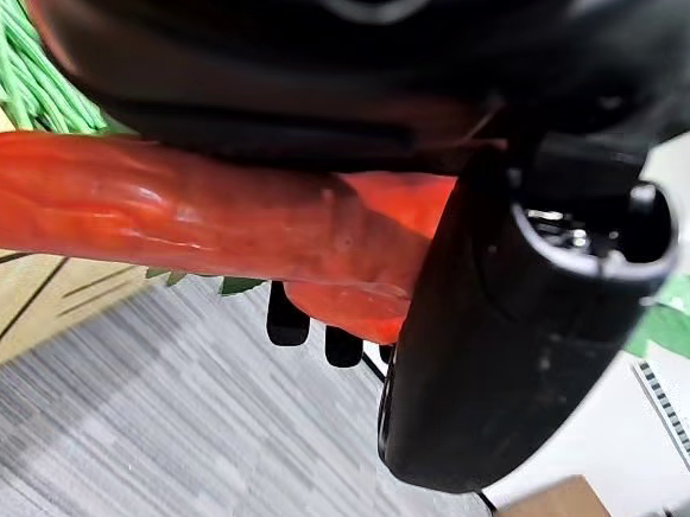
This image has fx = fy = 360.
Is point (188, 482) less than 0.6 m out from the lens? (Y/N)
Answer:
N
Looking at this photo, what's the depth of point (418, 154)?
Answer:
about 0.066 m
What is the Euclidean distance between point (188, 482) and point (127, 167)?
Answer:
about 0.981 m
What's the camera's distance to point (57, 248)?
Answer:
about 0.084 m
